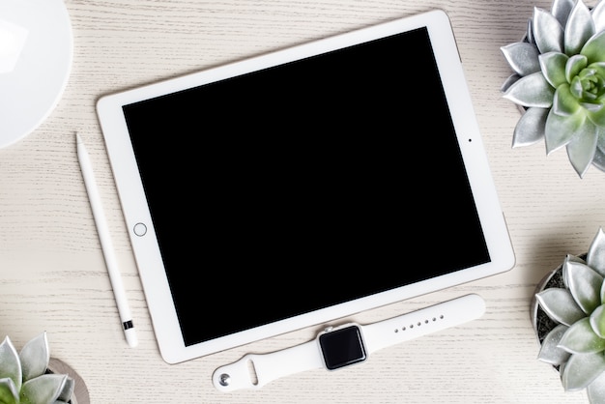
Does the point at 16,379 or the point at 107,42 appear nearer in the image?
the point at 16,379

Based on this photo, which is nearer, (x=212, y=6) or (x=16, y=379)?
(x=16, y=379)

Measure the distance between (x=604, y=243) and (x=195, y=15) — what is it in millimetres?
461

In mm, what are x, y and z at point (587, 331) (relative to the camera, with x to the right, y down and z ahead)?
(251, 114, 481)

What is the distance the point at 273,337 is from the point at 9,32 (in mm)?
393

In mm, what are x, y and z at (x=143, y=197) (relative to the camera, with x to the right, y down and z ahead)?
(-165, -5, 567)

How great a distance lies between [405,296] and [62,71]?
0.42m

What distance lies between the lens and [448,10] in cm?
59

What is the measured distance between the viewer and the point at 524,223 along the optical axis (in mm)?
596

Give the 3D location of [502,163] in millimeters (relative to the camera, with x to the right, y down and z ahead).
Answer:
(217, -41, 593)

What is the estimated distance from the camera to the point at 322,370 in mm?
592

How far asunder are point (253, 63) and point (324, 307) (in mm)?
267

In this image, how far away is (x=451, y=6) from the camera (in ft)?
1.92

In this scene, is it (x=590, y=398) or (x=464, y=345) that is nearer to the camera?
(x=590, y=398)

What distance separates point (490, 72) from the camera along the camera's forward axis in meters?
0.59

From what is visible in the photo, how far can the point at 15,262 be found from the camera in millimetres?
569

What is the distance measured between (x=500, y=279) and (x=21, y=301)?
1.67 ft

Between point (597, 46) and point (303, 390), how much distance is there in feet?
1.45

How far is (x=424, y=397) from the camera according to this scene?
597mm

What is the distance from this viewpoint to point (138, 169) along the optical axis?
56 cm

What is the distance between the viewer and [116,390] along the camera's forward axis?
22.8 inches
